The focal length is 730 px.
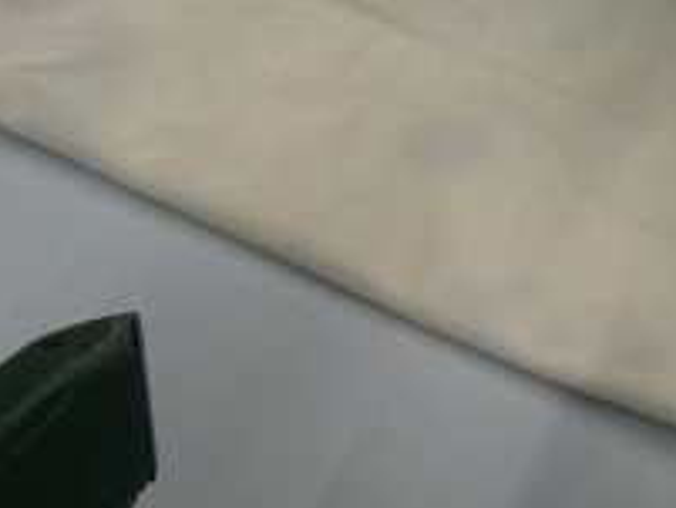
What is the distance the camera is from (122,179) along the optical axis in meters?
0.182

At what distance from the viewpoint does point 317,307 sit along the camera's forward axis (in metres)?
0.165

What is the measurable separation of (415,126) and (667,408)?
0.097 m

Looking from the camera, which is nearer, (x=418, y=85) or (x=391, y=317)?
(x=391, y=317)

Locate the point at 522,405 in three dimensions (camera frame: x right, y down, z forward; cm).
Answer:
(3.9, 3.2, 15.0)

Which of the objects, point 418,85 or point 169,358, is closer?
point 169,358

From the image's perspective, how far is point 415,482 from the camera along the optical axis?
0.139 m

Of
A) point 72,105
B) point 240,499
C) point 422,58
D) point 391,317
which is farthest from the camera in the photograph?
point 422,58

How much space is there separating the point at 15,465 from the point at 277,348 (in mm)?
95

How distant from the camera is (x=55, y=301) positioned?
0.544ft

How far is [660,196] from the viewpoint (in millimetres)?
177

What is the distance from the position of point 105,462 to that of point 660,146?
0.163 meters

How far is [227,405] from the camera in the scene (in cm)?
15.0

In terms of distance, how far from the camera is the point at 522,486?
139 mm

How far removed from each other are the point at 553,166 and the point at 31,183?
128mm

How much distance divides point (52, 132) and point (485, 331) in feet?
0.375

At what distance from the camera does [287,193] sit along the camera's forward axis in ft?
0.580

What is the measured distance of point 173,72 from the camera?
0.658 feet

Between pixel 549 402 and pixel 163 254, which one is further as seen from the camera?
pixel 163 254

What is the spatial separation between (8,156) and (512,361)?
5.20 inches

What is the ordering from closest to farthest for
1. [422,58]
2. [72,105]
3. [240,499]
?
[240,499]
[72,105]
[422,58]

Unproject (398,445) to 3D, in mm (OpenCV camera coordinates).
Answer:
(12, 38, 144)

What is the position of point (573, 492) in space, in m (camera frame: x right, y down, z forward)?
(0.047, 0.047, 0.138)
